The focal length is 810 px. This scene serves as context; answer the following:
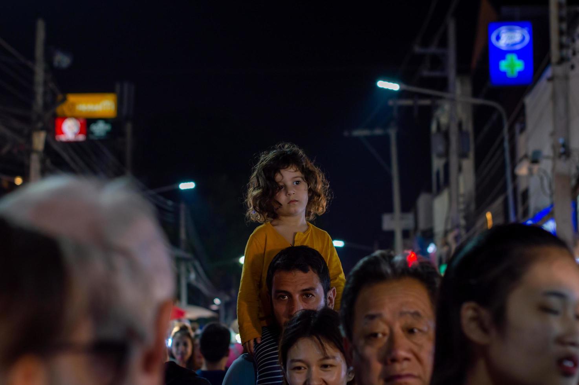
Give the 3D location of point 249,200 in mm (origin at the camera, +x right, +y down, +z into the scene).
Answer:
(-281, 54, 5664)

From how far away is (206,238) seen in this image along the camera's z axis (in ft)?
162

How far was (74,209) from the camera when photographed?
1.14 meters

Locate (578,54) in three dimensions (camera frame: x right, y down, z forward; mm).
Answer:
(6729, -3230, 18906)

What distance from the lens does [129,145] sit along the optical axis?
35781 mm

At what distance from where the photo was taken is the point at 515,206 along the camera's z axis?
28281mm

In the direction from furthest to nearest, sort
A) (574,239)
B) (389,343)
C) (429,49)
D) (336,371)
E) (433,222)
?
1. (433,222)
2. (429,49)
3. (574,239)
4. (336,371)
5. (389,343)

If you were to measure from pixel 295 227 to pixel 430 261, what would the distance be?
2.50 meters

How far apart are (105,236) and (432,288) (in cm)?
179

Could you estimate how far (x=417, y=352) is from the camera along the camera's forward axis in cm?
253

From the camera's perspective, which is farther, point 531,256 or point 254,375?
point 254,375

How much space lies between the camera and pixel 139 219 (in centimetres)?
120

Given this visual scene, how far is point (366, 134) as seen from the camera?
124 ft

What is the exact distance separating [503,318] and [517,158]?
26.6 metres

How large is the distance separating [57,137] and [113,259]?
138ft

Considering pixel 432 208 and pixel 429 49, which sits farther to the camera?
pixel 432 208

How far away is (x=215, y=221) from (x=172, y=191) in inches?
236

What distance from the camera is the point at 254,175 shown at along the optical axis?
5734mm

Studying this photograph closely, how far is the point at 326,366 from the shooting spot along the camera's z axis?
12.5ft

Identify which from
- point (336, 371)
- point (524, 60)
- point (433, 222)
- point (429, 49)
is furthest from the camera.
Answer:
point (433, 222)

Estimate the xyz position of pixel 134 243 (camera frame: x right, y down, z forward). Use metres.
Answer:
(-0.22, 0.07, 1.16)

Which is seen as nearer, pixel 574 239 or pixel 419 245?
pixel 574 239

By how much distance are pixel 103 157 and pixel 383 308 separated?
3974 centimetres
